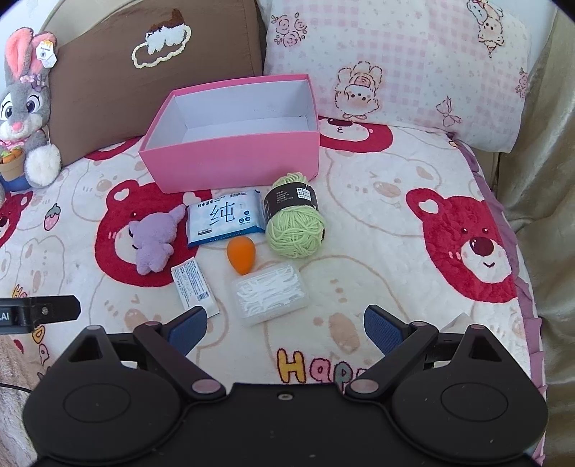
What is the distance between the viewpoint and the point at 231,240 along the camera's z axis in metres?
0.36

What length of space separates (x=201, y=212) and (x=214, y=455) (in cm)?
40.7

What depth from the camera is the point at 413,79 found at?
428 millimetres

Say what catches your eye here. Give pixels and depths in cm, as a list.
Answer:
- box [234,162]: 39.7 cm

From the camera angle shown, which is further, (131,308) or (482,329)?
(131,308)

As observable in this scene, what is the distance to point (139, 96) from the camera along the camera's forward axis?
463 mm

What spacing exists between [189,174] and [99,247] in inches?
8.57

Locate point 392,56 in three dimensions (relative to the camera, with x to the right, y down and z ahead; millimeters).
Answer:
(214, -384, 399)

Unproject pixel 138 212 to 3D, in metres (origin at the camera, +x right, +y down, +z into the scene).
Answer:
(-0.268, -0.067, 0.435)

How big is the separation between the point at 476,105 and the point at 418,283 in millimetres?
454

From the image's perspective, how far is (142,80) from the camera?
0.44 metres

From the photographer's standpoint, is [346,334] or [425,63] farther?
[425,63]

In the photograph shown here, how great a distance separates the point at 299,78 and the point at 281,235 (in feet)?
1.13

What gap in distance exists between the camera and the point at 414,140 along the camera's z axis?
0.49 m

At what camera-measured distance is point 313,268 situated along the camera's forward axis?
0.36 meters

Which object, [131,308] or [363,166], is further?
[363,166]

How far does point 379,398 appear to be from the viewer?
0.176 feet

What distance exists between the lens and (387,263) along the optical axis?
35.9cm
